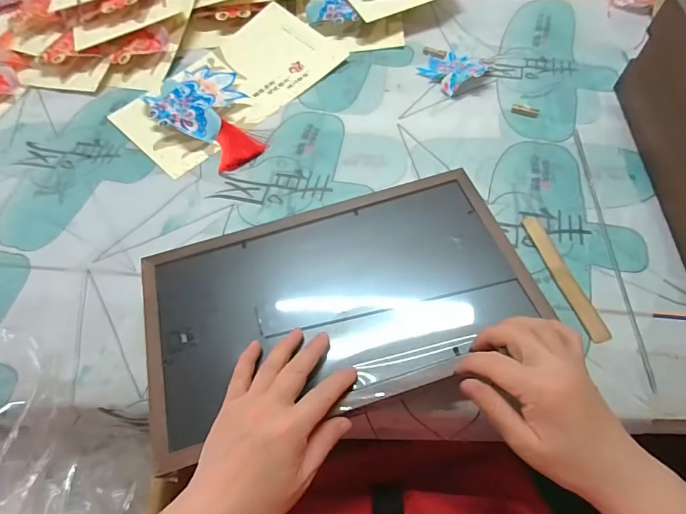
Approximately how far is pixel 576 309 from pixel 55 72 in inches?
31.54

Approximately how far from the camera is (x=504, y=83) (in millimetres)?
580

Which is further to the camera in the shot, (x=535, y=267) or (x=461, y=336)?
(x=535, y=267)

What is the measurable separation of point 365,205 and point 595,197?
27.4cm

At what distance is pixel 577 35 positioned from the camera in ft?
2.07

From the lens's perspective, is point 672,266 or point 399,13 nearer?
point 672,266

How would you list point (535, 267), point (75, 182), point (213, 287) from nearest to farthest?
point (213, 287) < point (535, 267) < point (75, 182)

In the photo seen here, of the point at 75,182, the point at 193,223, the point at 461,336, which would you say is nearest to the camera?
the point at 461,336

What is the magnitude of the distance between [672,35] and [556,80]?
0.16 metres

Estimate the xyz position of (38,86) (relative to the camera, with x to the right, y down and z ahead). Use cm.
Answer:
(-47.7, -26.8, 62.6)

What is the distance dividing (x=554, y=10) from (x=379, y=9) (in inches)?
10.80

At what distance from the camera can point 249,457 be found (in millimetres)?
263

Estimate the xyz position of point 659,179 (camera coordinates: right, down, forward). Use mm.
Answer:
(364, -90, 458)

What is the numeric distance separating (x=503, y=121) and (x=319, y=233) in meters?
0.31

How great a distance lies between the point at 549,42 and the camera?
24.48 inches

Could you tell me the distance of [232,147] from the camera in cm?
52.3

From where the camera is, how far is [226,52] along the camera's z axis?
0.63m

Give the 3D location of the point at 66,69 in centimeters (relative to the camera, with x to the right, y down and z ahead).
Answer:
(-43.1, -29.2, 62.2)

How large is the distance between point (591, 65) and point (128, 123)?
678 mm

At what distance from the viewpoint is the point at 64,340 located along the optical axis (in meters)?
0.40

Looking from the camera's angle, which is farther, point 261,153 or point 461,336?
point 261,153

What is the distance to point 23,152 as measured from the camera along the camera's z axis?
1.816ft

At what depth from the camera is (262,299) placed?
376mm
